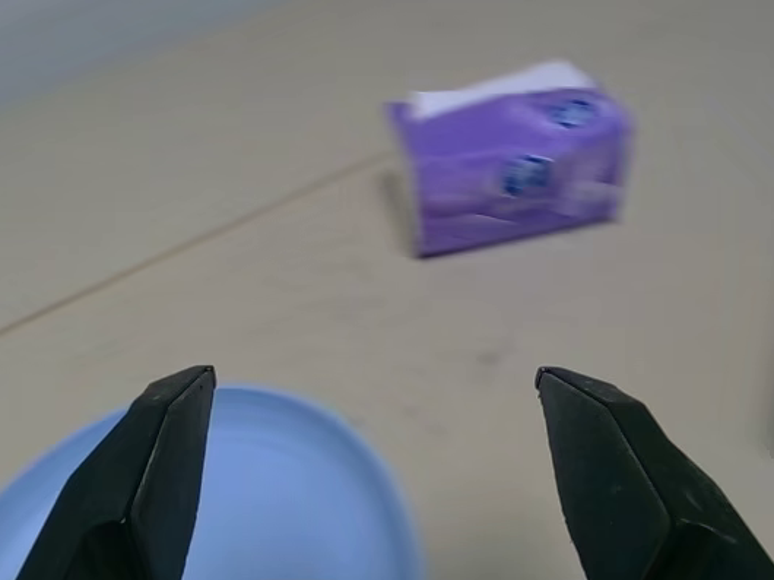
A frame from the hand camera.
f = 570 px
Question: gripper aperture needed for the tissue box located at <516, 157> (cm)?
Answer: 11.8

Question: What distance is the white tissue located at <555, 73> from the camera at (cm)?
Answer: 34.0

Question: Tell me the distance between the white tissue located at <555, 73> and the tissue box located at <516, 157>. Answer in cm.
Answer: 8.4

